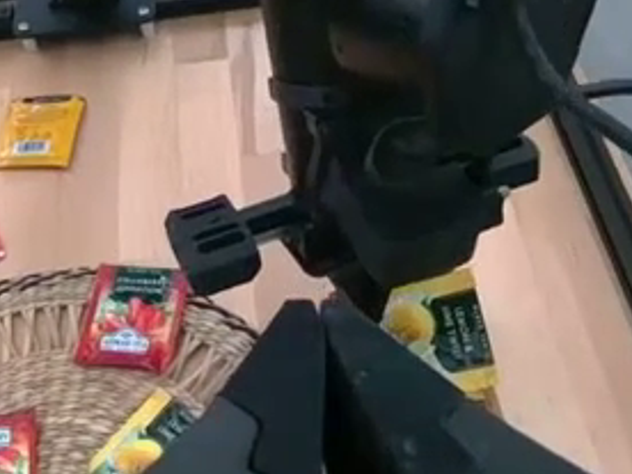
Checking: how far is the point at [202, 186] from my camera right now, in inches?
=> It's about 22.0in away.
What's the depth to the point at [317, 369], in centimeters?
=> Approximately 8.5cm.
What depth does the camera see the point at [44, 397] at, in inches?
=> Close to 18.4in.
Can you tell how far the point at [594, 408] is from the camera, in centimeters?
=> Close to 47.5cm.
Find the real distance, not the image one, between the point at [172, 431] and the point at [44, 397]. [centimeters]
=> Approximately 9.1cm.
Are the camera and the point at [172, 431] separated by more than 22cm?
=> yes
